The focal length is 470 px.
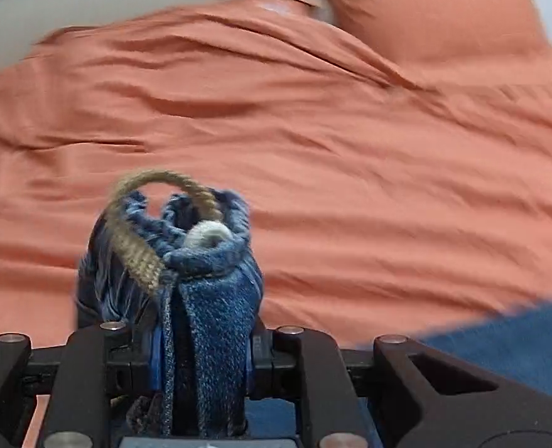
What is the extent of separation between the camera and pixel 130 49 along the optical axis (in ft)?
2.892

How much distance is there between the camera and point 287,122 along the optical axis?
787 mm

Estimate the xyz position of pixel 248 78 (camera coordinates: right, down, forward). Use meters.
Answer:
(-0.049, -0.278, 0.872)

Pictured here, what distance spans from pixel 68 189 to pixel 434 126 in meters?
0.594

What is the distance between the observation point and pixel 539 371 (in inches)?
12.93

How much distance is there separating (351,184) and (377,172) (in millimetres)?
42

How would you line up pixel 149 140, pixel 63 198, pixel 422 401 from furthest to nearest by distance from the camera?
pixel 149 140, pixel 63 198, pixel 422 401

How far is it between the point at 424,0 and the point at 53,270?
1.027m

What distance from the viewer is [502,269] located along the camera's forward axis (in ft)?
1.439

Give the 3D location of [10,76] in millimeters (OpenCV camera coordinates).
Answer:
(-597, -335, 911)

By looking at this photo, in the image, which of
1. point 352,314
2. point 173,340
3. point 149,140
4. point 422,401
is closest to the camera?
point 422,401

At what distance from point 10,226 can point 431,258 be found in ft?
1.745

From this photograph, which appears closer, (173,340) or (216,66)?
(173,340)

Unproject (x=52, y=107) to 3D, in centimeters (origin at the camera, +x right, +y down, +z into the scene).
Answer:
(-43.7, -22.9, 83.3)

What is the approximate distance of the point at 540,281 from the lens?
41.6 centimetres

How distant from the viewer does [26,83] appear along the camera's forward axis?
873 mm

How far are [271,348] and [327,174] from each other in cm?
54.8

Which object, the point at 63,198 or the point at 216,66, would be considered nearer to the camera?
the point at 63,198

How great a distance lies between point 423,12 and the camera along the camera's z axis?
102.4 cm

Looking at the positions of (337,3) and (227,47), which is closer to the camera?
(227,47)

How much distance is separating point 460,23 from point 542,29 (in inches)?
12.25

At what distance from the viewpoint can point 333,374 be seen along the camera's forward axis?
86 millimetres

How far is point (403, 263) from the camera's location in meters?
0.462
